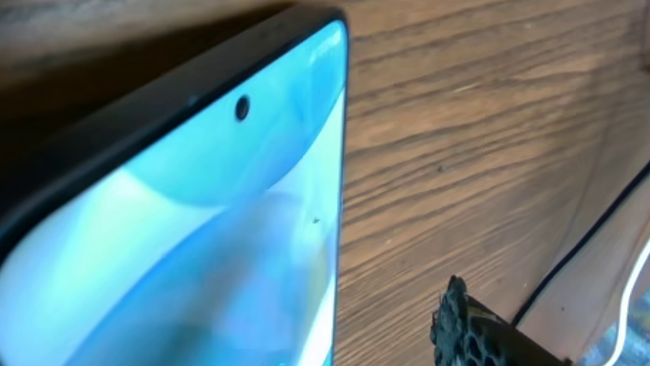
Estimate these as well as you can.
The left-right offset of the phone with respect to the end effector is 1 in to the left.
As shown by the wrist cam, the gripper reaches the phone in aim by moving up.
